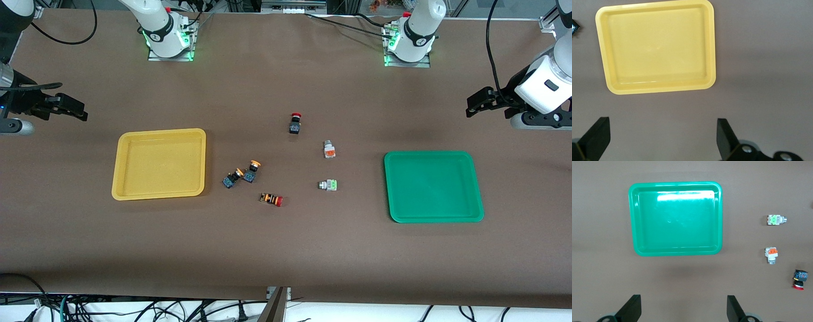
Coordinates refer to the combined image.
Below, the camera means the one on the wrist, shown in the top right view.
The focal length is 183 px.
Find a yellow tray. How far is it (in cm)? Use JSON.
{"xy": [658, 46], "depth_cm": 55.4}
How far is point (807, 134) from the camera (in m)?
0.613
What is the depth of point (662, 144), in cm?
63.2
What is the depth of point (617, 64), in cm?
57.0
